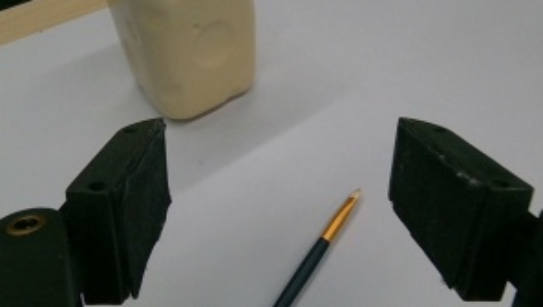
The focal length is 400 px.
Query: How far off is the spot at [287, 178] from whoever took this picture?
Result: around 0.266 m
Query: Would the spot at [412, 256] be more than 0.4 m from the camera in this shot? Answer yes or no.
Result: no
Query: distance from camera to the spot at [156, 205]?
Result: around 0.091 m
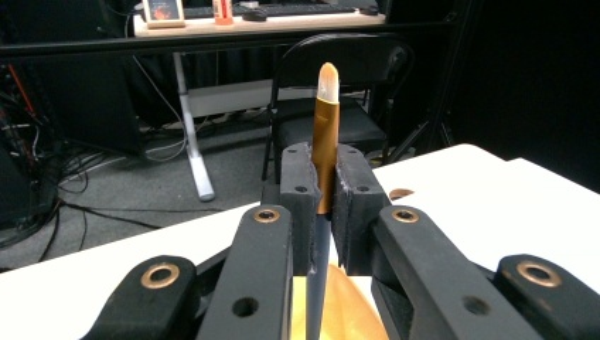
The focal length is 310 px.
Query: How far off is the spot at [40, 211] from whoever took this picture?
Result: around 1.253 m
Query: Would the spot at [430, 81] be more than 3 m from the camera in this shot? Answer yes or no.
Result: no
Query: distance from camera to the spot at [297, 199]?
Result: around 0.081 m
